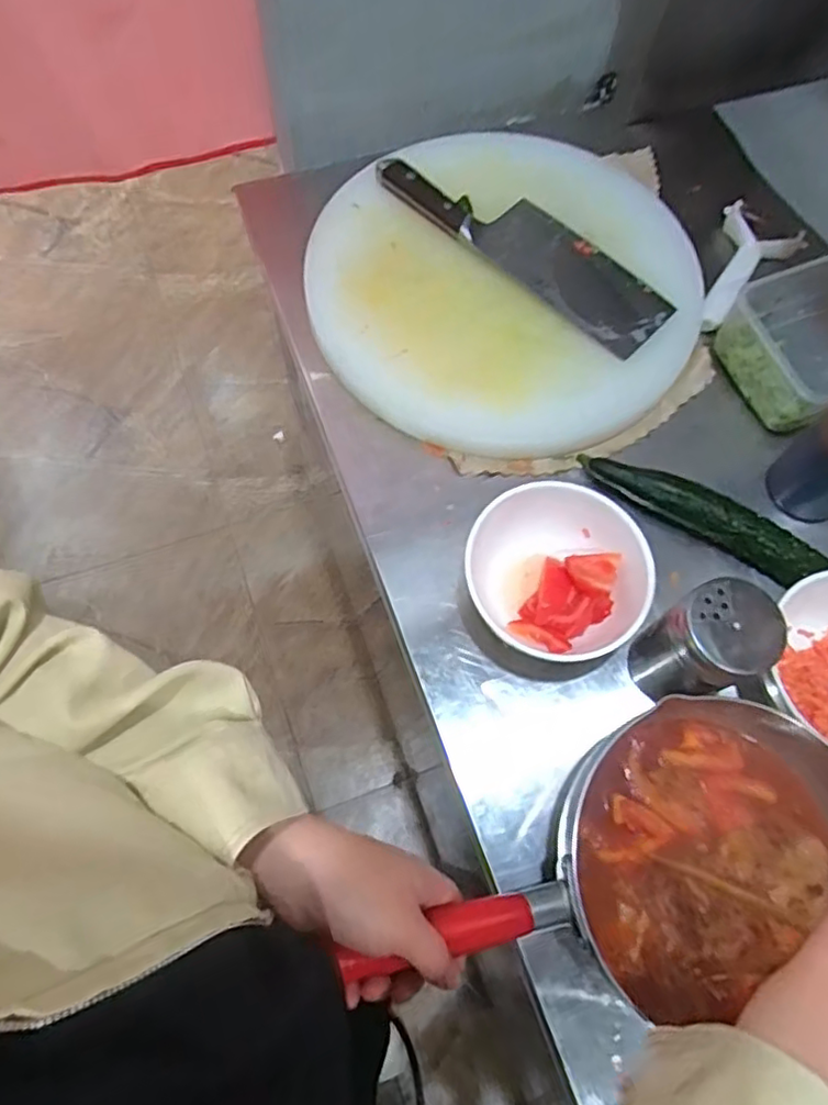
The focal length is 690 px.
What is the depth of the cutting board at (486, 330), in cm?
66.0
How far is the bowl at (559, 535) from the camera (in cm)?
53.0
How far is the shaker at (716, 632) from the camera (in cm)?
48.1
